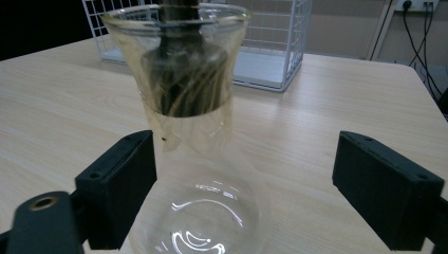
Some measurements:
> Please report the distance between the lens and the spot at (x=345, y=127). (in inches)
It's 10.8in away.
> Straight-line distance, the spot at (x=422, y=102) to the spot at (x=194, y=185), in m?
Looks like 0.341m.
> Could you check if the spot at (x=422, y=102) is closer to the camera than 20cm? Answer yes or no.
no
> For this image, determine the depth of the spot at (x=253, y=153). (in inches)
9.4in.
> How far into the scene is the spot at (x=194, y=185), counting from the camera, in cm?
Estimated at 20.4cm.
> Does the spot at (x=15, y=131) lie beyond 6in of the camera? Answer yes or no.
yes
